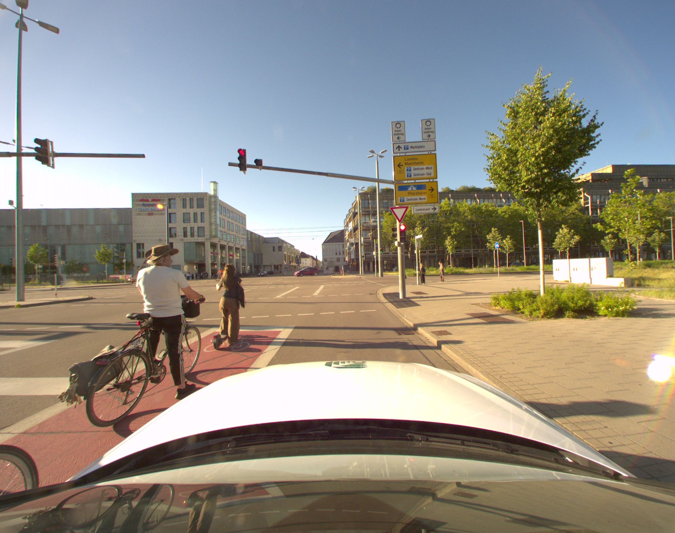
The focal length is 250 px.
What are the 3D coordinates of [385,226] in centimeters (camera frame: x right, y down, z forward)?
(986, -868, 5717)

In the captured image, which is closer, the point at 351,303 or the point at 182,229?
the point at 351,303

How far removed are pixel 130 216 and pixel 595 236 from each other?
375 ft

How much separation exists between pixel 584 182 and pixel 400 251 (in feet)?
198

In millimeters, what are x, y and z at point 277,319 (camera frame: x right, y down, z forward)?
(-1881, 1565, 7351)

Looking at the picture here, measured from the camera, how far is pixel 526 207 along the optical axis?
745cm

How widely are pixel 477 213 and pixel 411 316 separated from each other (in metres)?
58.7

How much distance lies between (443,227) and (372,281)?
4602 cm

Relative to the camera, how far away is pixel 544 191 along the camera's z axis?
23.9 ft

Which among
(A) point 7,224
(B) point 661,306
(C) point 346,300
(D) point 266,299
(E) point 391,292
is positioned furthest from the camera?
(A) point 7,224

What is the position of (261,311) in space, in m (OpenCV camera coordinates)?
(-2.80, 1.59, 8.70)

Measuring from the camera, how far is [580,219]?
59.6 metres

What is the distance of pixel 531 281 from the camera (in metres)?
16.4

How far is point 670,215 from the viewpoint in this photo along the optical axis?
5993 cm

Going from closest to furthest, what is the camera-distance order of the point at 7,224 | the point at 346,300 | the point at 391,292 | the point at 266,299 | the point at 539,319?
the point at 539,319, the point at 346,300, the point at 266,299, the point at 391,292, the point at 7,224

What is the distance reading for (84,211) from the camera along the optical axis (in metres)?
59.7

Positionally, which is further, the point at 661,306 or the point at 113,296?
the point at 113,296

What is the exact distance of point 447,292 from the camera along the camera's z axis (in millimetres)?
12611

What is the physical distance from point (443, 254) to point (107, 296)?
66.6 meters

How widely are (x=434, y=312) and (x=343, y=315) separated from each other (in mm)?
2757

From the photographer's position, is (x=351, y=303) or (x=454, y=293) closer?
(x=351, y=303)

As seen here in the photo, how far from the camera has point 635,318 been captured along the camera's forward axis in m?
5.51

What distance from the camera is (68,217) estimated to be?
5918cm
